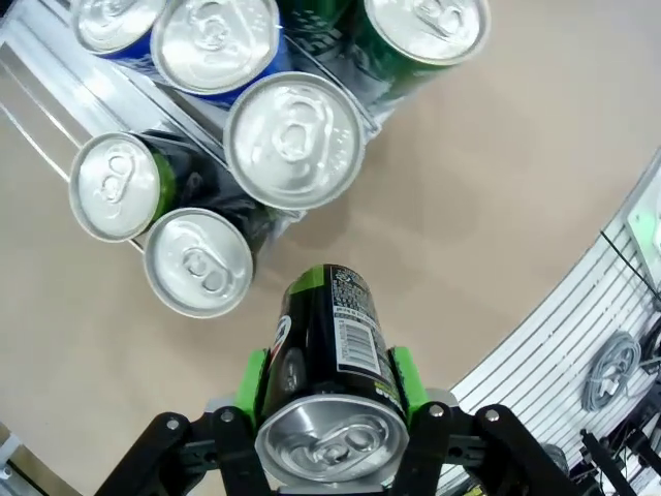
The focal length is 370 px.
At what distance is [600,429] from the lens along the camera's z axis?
0.543 meters

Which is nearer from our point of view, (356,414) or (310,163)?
(356,414)

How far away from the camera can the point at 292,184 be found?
138mm

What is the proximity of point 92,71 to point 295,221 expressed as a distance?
0.718ft

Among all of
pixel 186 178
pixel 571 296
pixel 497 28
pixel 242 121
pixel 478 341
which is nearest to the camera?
pixel 242 121

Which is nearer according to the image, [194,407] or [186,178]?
[186,178]

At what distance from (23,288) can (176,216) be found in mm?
288

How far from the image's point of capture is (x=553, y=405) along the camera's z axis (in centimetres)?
51.4

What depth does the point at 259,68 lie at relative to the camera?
127mm

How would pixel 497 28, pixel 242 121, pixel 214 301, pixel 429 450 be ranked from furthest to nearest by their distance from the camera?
pixel 497 28
pixel 214 301
pixel 242 121
pixel 429 450

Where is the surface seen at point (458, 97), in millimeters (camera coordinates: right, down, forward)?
(100, -121, 267)

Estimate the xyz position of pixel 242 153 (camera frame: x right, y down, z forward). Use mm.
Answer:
(-34, -36, 133)

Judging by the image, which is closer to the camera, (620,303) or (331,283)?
(331,283)

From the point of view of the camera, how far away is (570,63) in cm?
26.1

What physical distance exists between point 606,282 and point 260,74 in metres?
0.574

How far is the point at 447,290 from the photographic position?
1.006ft

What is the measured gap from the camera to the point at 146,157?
148 mm

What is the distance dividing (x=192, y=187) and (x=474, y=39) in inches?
6.40

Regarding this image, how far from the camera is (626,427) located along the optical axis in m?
0.542

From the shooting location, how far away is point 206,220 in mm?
156

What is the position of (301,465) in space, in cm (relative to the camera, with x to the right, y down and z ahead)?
(-1.0, 6.9, 10.5)

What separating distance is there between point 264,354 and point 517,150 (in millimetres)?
262

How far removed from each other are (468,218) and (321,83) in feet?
0.672
